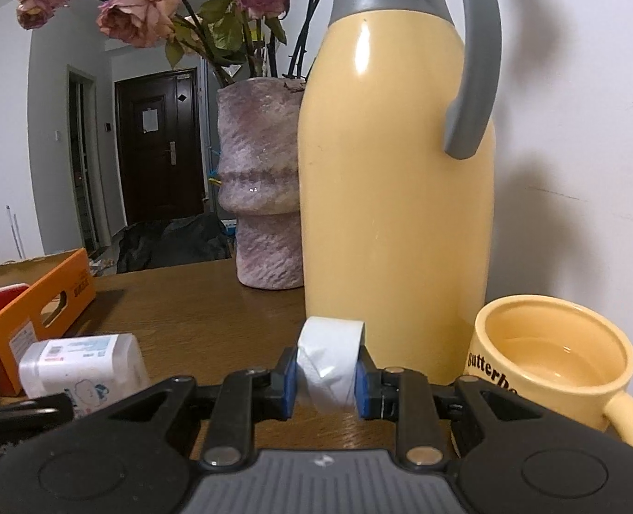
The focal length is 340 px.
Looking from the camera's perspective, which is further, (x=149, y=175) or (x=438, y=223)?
(x=149, y=175)

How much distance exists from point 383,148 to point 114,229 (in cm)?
462.6

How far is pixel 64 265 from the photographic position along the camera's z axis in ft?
1.07

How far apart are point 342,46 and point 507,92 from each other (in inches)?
9.40

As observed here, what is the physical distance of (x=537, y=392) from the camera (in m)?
0.11

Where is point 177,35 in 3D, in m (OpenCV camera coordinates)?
(-0.126, -0.201, 0.244)

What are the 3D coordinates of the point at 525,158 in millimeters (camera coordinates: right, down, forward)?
(219, -107, 304)

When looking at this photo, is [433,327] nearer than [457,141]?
No

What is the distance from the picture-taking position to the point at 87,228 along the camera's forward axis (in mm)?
3156

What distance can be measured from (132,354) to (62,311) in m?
0.22

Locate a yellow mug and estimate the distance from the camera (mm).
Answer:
(551, 366), 177 mm

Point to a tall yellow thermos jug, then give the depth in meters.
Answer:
(394, 199), 0.182 meters

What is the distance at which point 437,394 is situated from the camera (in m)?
0.09

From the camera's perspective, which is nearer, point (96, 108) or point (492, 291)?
point (492, 291)

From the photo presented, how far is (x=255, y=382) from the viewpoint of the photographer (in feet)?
0.31

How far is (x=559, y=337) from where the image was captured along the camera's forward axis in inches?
6.87

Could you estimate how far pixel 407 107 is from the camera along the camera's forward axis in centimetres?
16.6

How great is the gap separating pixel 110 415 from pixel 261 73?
0.36 m

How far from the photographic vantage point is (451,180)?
0.574ft
